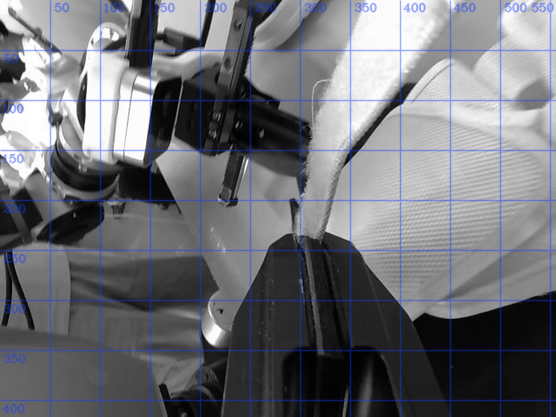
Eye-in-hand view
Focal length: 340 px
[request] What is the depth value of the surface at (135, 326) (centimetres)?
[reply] 69.9 centimeters
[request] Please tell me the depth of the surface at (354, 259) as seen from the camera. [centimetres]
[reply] 7.3 centimeters
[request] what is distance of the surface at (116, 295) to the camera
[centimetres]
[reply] 75.8 centimeters
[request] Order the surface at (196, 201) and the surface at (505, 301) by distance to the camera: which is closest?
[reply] The surface at (505, 301)
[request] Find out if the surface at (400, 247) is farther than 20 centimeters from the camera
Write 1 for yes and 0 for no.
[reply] 0
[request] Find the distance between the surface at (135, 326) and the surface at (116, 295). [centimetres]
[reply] 10.3 centimeters
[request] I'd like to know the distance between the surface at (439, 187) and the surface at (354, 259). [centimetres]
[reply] 6.3 centimeters
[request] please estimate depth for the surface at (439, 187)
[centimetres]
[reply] 11.8 centimeters
